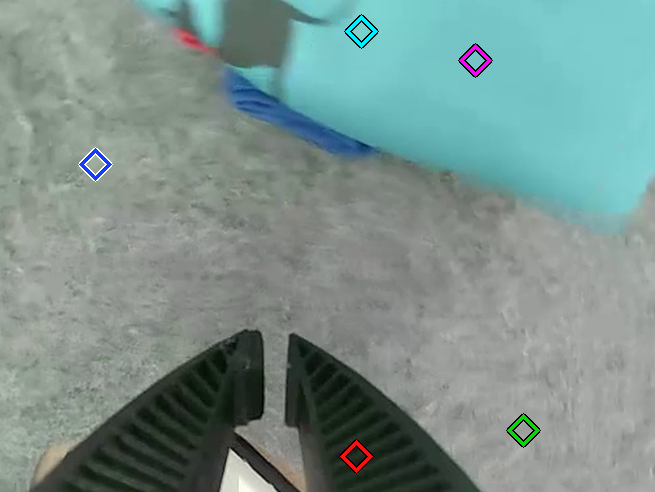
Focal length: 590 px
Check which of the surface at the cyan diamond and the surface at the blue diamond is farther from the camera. The surface at the blue diamond
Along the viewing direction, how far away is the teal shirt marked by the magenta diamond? Approximately 15.2cm
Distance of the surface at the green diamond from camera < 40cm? Yes
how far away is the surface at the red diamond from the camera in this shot Approximately 9.5cm
